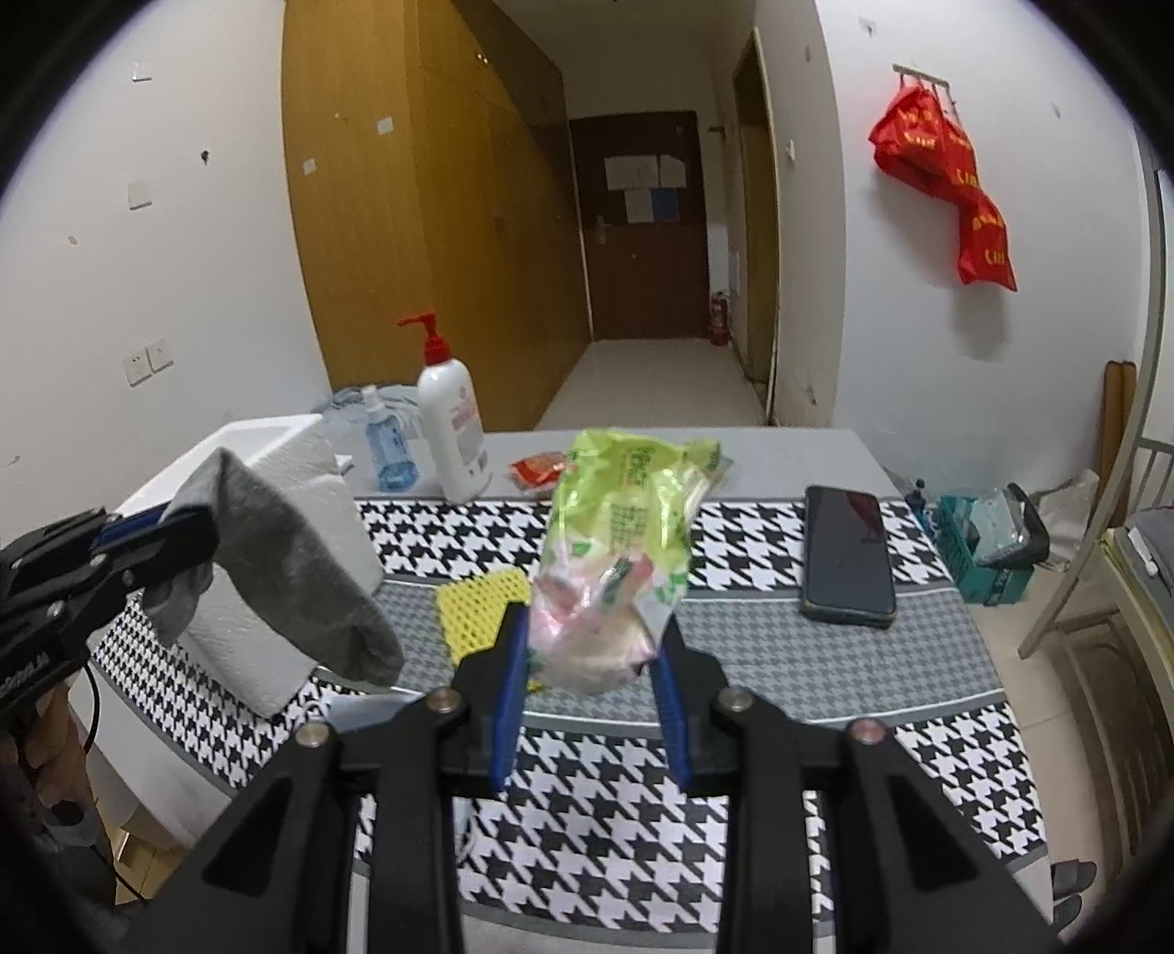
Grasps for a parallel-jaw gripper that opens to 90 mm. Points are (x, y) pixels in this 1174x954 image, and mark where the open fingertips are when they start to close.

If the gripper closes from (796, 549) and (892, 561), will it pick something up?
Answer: Yes

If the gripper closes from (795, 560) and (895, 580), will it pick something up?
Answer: Yes

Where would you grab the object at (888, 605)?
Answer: [[796, 539], [892, 556]]

